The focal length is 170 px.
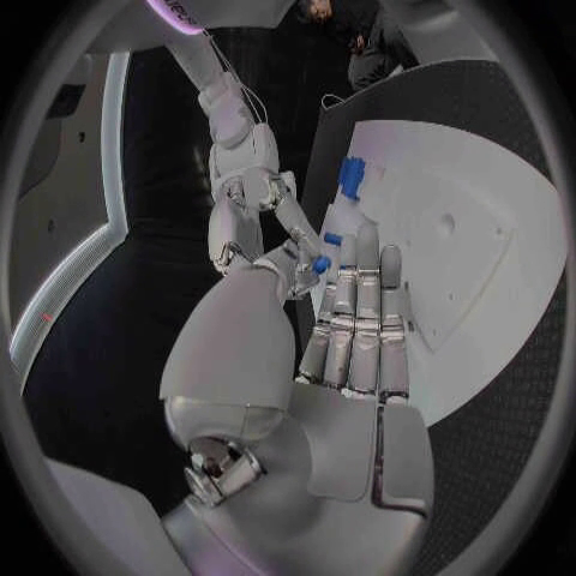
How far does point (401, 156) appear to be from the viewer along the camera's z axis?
0.507 feet

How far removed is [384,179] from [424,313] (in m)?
0.15

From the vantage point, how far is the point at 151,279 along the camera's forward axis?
957 mm

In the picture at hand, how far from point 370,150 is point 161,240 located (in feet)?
5.78

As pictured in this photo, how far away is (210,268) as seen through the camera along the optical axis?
1176mm

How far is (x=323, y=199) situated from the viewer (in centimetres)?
44.4

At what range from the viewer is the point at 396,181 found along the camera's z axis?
164 millimetres

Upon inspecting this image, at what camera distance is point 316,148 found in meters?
0.52

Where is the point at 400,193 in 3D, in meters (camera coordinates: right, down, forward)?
(0.136, -0.094, 0.160)

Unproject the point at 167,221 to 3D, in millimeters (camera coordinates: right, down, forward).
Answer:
(-1170, -510, 1228)

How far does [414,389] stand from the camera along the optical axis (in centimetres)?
12.7

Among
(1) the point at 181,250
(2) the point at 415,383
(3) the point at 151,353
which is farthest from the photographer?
(1) the point at 181,250

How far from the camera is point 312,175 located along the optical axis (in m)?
0.56

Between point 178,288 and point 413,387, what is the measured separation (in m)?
1.25

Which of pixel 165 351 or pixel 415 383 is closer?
pixel 415 383

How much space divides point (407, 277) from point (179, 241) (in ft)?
5.59

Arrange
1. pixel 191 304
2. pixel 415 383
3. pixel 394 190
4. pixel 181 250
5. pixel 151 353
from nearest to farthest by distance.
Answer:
1. pixel 415 383
2. pixel 394 190
3. pixel 151 353
4. pixel 191 304
5. pixel 181 250

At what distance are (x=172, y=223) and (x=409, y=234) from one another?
172.6cm

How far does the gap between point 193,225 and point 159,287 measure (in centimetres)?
57.8

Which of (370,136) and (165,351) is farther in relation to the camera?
(165,351)

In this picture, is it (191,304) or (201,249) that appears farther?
(201,249)

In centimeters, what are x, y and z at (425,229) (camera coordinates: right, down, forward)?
(13.9, -4.8, 12.7)

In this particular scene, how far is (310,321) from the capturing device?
473mm
